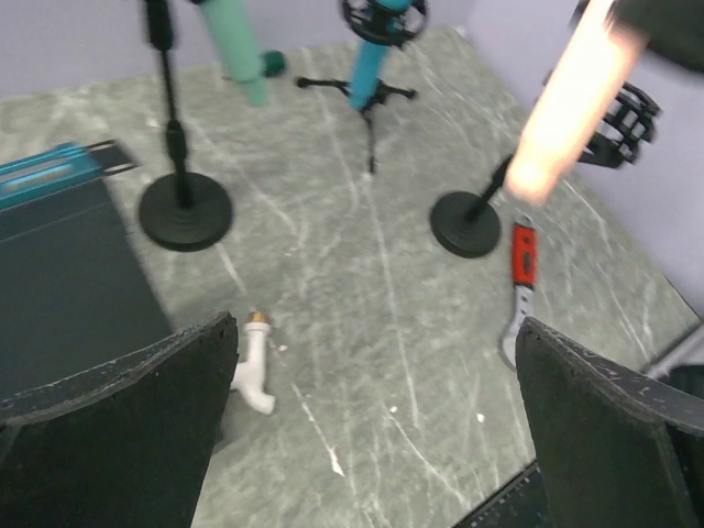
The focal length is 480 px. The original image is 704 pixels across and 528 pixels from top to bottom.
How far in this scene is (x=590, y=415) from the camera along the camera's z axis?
90 mm

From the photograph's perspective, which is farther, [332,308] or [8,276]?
[332,308]

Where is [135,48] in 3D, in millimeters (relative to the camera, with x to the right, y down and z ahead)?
(-288, -289, 665)

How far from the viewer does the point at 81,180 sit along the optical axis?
266mm

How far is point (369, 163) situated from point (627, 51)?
517mm

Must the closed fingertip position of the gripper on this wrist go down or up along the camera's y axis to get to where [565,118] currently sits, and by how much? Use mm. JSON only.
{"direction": "up", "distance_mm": 87}

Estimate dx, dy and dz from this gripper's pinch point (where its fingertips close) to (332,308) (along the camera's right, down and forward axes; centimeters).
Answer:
(-2.9, 3.5, 43.0)

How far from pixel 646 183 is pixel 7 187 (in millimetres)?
820

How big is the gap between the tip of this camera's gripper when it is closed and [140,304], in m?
0.232

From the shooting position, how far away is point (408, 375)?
0.556 m

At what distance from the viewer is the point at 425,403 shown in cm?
54.4

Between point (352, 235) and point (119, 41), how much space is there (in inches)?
15.54

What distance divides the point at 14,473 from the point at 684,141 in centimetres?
83.3

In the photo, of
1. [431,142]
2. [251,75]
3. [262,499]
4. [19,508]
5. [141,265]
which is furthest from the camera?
[431,142]

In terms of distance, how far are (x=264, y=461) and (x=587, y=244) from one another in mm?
566

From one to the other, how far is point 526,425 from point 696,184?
459 millimetres

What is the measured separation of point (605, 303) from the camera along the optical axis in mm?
669

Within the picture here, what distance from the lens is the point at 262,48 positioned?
76.2 centimetres

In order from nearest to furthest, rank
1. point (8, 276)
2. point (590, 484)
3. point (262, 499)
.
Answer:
point (590, 484) < point (8, 276) < point (262, 499)

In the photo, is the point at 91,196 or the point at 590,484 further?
the point at 91,196

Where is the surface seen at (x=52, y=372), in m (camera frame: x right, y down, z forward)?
(-0.188, 0.069, 0.316)

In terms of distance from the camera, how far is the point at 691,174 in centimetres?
67.0

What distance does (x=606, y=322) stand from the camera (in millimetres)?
652

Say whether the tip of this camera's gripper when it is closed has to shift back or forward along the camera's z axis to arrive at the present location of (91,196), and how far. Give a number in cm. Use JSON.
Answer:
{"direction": "forward", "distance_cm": 12.4}

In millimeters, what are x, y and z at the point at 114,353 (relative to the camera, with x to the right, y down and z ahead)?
(-159, 61, 336)

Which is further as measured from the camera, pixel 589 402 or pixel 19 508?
pixel 589 402

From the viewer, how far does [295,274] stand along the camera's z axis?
59.1cm
